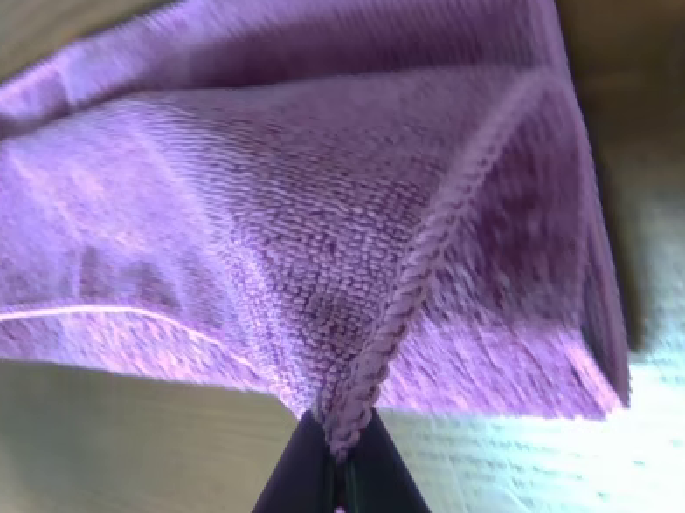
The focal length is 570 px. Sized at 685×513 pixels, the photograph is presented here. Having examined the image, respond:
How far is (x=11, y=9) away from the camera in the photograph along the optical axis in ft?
0.685

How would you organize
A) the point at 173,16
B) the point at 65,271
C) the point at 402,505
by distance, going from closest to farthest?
the point at 402,505, the point at 173,16, the point at 65,271

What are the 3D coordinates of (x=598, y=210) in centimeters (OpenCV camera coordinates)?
(5.2, -0.9, 11.5)

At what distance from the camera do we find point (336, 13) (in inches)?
5.16

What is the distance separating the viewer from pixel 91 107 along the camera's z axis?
7.37 inches

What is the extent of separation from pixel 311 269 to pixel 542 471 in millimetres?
84

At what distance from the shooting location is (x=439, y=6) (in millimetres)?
118

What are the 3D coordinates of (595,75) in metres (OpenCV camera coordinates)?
(0.048, -0.034, 0.107)

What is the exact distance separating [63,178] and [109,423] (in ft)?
0.472

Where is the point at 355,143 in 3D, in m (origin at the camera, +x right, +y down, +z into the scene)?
(0.003, -0.023, 0.116)

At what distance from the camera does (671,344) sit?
0.380 feet

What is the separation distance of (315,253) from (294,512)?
54 millimetres

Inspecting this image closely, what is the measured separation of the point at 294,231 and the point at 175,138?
5.2 cm

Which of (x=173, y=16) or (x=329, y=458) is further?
(x=173, y=16)

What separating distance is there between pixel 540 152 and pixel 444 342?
4.8 centimetres

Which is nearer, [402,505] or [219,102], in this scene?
[402,505]

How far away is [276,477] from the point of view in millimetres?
70

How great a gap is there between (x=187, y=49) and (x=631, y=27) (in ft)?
0.376

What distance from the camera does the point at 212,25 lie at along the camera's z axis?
0.152m

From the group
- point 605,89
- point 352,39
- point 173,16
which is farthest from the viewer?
point 173,16

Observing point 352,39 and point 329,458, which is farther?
point 352,39

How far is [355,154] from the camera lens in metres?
0.114

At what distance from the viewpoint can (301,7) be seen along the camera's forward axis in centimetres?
13.5
